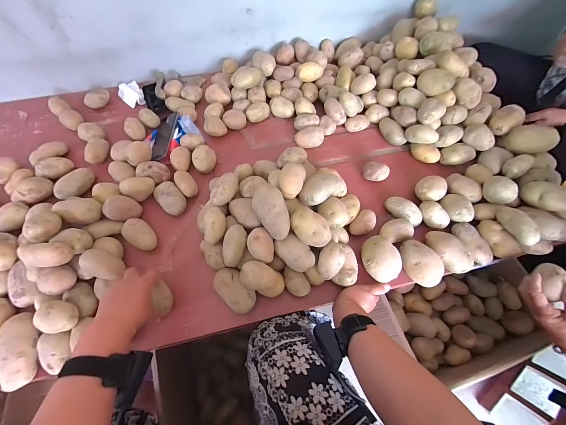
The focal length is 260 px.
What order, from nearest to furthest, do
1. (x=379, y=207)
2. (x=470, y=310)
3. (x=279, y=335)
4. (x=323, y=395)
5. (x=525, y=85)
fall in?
(x=323, y=395) → (x=279, y=335) → (x=379, y=207) → (x=470, y=310) → (x=525, y=85)

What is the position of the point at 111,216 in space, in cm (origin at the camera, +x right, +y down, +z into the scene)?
(-36.0, 0.8, 54.1)

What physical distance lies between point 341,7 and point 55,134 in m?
0.900

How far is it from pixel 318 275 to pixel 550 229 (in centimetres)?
47.6

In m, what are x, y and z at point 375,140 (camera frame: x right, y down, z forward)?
(0.258, -0.201, 0.722)

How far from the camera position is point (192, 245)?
57.8 centimetres

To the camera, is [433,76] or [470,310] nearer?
[433,76]

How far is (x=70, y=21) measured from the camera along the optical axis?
2.105 ft

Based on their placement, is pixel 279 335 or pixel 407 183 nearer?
pixel 279 335

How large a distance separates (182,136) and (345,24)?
0.626 meters

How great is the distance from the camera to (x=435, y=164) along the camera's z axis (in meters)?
0.667

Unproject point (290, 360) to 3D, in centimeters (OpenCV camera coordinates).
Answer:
(1.3, 24.2, 42.3)

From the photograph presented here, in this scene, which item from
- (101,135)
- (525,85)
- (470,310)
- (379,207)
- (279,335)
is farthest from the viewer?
(525,85)

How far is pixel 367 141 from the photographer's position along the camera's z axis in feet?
2.345

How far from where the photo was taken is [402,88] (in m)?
0.682

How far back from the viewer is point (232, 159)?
27.12 inches

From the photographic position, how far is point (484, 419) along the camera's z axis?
0.746 m

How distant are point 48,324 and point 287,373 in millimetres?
409

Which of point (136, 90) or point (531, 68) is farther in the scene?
point (531, 68)

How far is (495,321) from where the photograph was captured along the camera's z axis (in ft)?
2.429

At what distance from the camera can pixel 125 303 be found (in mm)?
381

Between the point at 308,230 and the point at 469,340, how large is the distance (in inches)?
22.54

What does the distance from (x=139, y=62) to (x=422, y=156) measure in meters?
0.844
